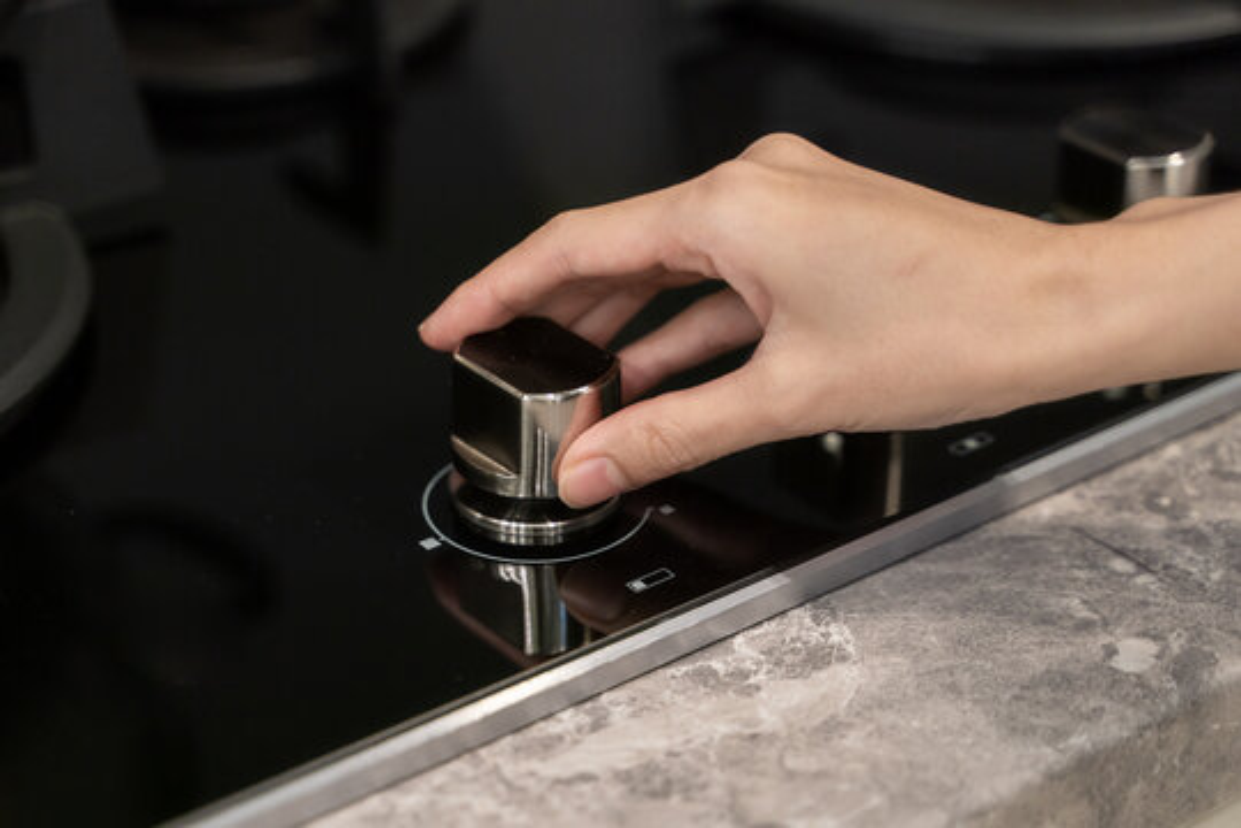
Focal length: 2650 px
The camera sees the knob base near (522, 516) at a depth of 0.64m.
From the look of it, the point at (350, 274) is 0.78m from the camera.
Along the camera's viewing axis, the point at (584, 654) is 0.60m out.
Measured from the camera, the point at (1003, 428) is 0.68m away.
